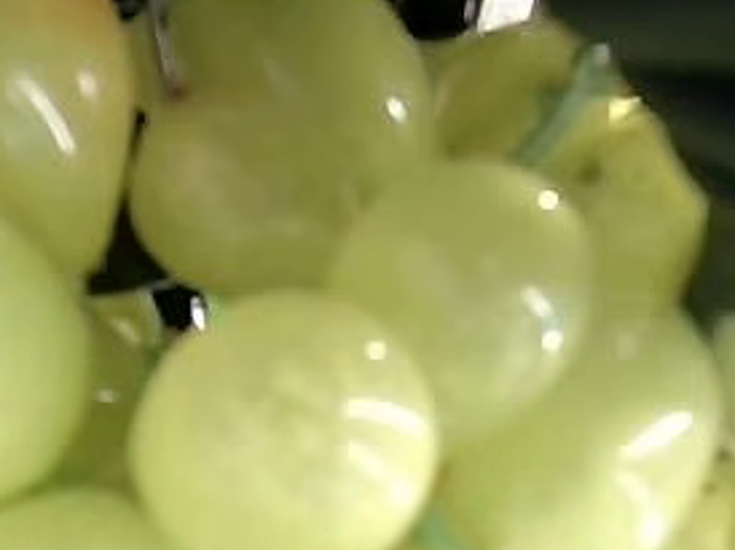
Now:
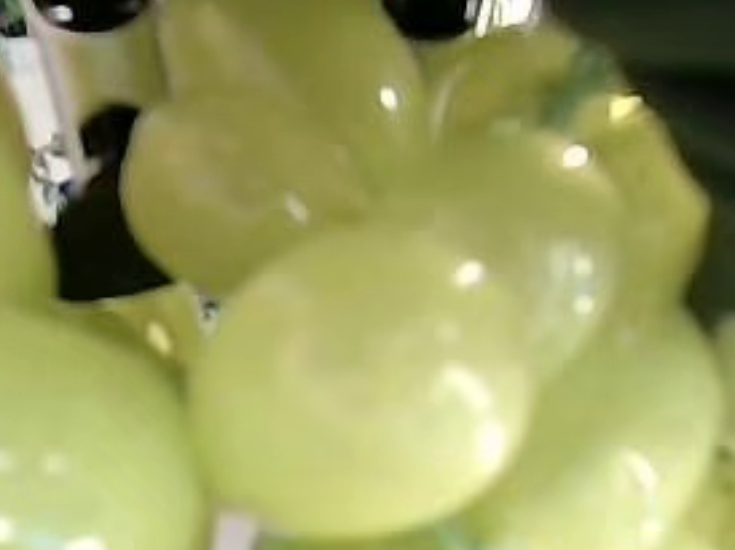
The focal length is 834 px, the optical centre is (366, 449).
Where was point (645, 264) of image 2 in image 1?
moved
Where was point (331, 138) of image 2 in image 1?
moved
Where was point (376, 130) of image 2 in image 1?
moved
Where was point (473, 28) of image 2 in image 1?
on the gripper
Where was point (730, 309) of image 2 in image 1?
on the gripper
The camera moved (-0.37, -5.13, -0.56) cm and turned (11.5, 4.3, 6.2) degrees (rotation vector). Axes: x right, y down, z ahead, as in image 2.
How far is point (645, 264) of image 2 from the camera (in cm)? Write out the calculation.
In image 1: it moved, so can't triangulate
Depth by eye ≈ 7.5 cm
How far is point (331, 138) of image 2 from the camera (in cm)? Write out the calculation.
In image 1: it moved, so can't triangulate
Depth by eye ≈ 7.9 cm
